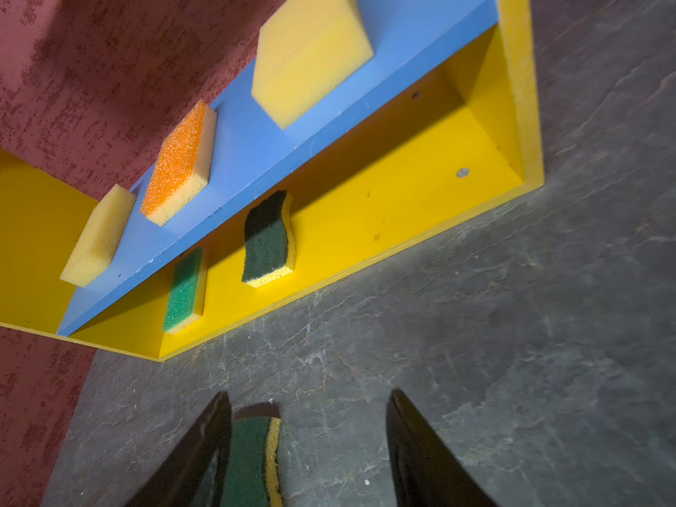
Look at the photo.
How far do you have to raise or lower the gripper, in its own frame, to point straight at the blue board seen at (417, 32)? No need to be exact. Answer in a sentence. The up/down move of the end effector in its own frame that lines it up with the blue board seen at (417, 32) is 12 centimeters up.
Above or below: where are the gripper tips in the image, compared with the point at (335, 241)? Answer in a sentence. The gripper tips appear below the point at (335, 241) in the image.
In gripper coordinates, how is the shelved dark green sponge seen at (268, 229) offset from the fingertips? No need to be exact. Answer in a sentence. Move 5 centimeters left, 5 centimeters down and 26 centimeters forward.
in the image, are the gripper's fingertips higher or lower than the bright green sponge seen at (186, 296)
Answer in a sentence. The gripper's fingertips are lower in the image.
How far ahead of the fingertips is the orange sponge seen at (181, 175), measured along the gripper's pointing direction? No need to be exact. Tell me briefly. 17 centimeters.
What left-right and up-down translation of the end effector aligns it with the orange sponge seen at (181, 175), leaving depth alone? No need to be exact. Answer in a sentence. Shift it 10 centimeters left and 3 centimeters up.
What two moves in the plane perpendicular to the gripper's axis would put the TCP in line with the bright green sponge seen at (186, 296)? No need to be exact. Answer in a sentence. Aligning the claw with the bright green sponge seen at (186, 296) in the gripper frame takes 17 centimeters left and 15 centimeters down.
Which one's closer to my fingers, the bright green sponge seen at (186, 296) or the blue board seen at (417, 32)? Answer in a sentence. Pretty sure it's the blue board.
